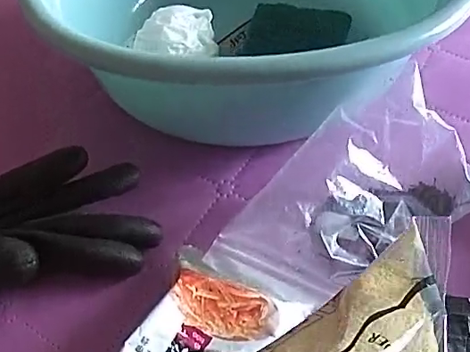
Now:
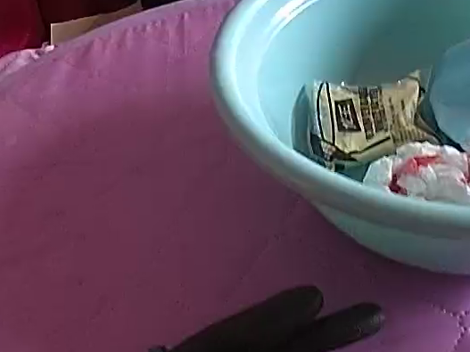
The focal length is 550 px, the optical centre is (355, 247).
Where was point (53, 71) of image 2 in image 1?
out of view
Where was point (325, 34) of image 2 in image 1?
out of view
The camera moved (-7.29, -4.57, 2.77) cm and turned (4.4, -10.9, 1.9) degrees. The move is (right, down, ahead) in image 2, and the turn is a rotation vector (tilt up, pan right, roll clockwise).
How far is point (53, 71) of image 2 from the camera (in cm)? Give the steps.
Match in image 1: out of view, so can't triangulate
Estimated depth ≈ 41.5 cm
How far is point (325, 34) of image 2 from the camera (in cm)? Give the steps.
Match in image 1: out of view, so can't triangulate
Estimated depth ≈ 34.4 cm
